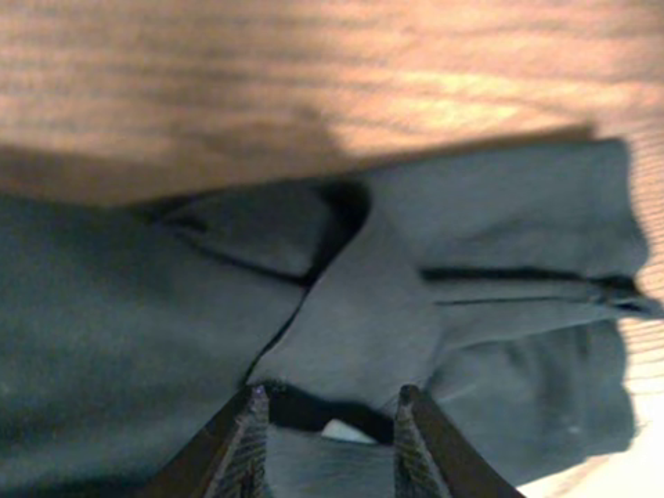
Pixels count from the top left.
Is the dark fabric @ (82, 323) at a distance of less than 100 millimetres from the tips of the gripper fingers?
no
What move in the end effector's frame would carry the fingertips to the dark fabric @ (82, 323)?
left by 101 millimetres; down by 38 millimetres; forward by 83 millimetres
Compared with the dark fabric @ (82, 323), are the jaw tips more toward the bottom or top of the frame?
bottom
